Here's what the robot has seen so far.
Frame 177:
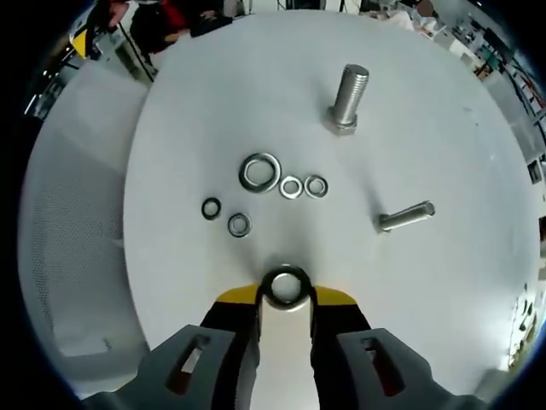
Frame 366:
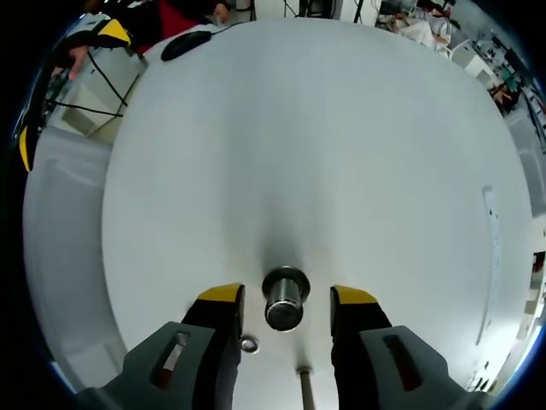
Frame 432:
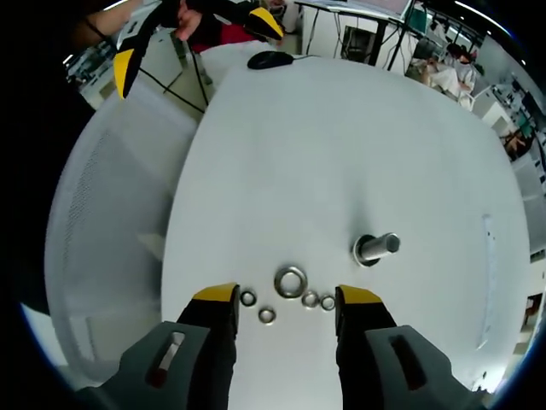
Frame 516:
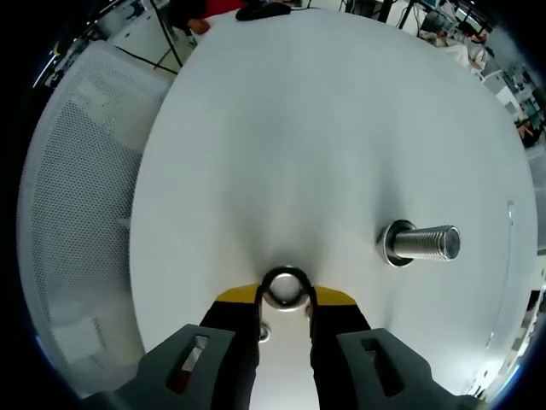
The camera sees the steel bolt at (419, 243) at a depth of 7.6 centimetres.
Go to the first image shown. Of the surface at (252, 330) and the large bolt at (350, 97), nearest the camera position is the surface at (252, 330).
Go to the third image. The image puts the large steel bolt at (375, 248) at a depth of 14.1 centimetres.
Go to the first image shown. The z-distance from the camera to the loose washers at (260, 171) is 14.5 centimetres.
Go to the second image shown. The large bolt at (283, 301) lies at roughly 7.7 centimetres from the camera.
